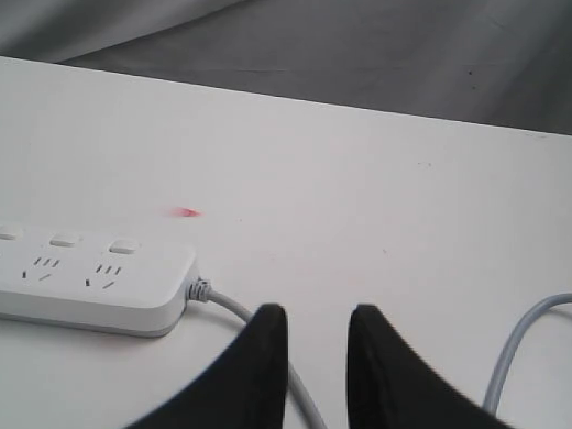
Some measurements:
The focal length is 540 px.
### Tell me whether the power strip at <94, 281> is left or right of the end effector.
left

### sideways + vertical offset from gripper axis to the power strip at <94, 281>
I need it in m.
0.139 to the left, 0.086 down

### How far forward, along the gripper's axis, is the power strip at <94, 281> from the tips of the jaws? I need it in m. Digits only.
0.216

